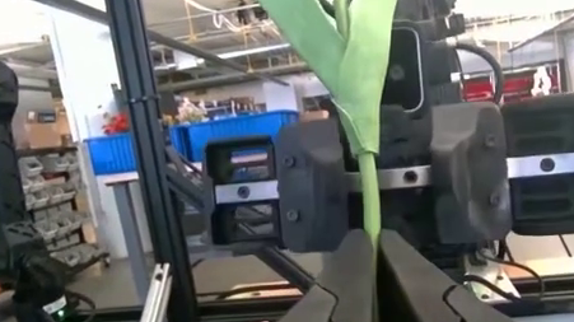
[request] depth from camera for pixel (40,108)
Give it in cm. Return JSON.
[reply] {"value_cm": 415.0}
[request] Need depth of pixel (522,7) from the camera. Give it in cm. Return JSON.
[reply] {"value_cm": 426.9}
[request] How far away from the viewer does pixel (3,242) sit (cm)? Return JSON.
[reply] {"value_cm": 59.3}
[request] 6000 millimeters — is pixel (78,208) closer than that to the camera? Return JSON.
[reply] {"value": true}
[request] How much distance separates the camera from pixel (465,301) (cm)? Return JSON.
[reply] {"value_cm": 6.4}
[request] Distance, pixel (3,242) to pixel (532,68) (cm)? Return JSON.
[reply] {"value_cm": 488.2}
